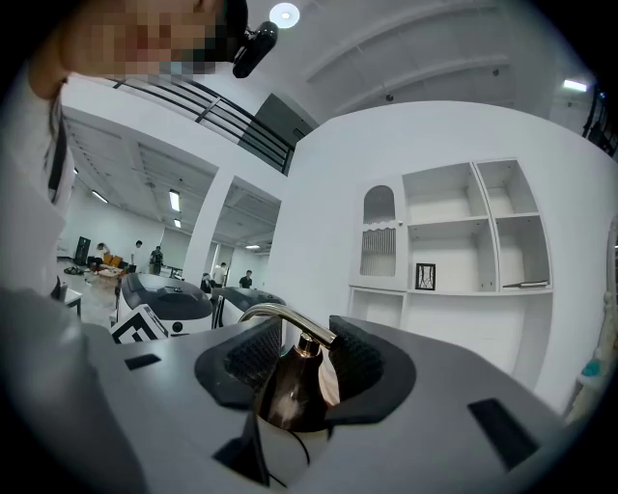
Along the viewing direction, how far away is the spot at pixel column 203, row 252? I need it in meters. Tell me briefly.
From the lens, the spot at pixel column 203, row 252 is about 1.3 m away.
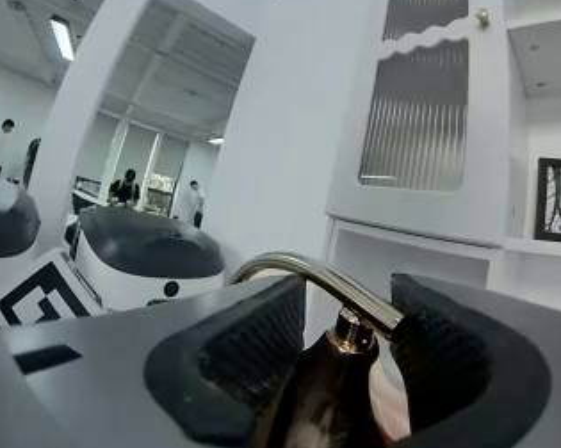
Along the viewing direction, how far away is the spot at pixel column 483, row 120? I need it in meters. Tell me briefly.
From the lens, the spot at pixel column 483, row 120 is about 0.3 m away.
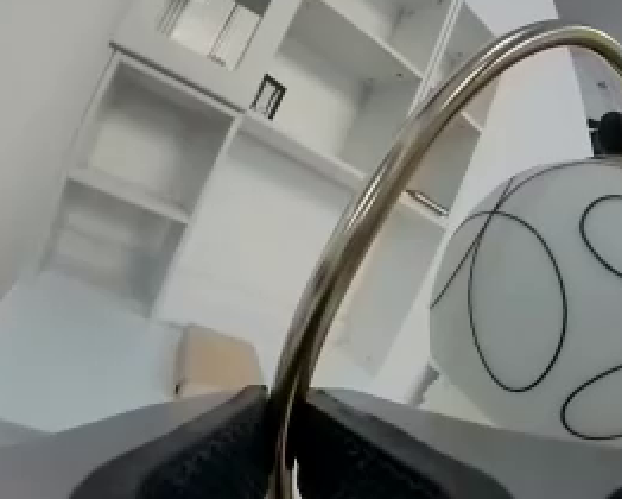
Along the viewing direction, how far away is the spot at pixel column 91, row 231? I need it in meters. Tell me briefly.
From the lens, the spot at pixel column 91, row 231 is about 0.8 m away.
